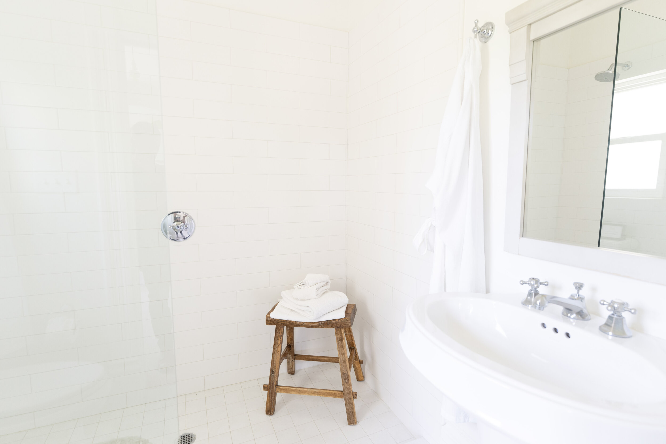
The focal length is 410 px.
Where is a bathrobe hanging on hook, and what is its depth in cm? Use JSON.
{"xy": [457, 188], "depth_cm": 140.4}
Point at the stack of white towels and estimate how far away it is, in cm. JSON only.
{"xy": [311, 301], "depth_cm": 191.2}
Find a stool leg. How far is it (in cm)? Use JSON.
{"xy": [345, 377], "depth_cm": 182.7}
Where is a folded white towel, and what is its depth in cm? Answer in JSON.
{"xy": [301, 318], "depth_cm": 187.5}
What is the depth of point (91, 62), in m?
1.101
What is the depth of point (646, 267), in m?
1.028
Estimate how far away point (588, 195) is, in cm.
116.2
